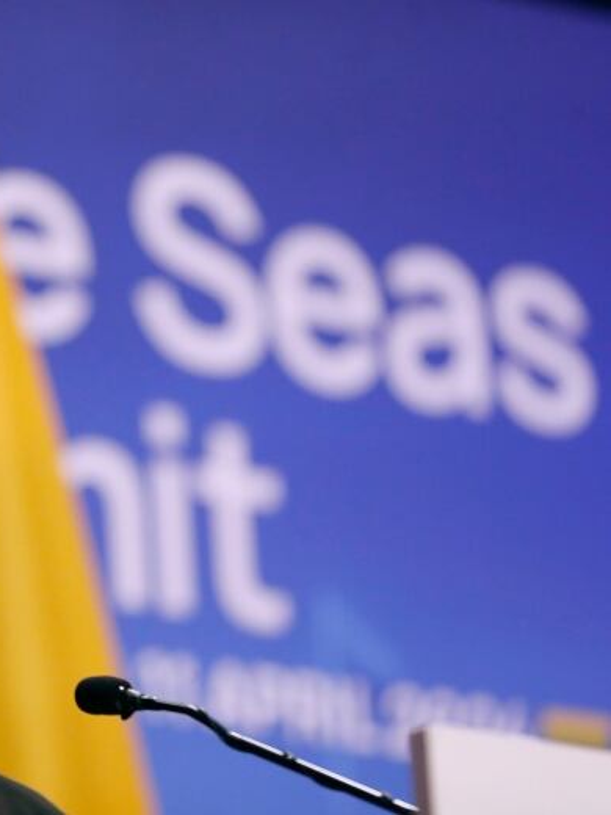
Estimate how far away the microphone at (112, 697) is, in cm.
567.6
